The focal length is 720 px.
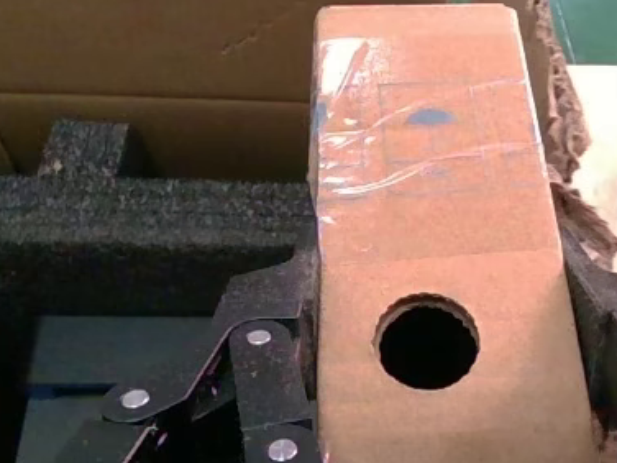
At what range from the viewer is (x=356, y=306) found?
0.140 m

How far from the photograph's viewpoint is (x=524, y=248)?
141 mm

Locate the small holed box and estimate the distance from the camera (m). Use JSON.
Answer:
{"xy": [437, 278], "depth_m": 0.141}

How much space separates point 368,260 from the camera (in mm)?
143

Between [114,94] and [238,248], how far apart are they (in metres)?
0.116

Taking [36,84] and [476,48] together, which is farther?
[36,84]

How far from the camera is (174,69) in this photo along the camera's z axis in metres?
0.391

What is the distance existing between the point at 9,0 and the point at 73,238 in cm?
11.6

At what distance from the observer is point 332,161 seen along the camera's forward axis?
0.507 feet

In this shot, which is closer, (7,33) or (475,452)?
(475,452)

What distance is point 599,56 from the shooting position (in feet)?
4.713

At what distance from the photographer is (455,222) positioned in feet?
0.477

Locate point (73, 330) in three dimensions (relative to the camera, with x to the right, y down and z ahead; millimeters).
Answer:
(-132, 57, 427)

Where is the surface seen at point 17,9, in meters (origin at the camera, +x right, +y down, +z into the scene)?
(-0.137, -0.106, 0.361)

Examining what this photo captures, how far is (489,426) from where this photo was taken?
0.127 metres

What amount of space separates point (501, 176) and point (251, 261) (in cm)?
23.6

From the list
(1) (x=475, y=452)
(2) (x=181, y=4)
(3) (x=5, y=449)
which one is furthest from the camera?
(3) (x=5, y=449)

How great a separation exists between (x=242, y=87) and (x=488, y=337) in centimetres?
29.2
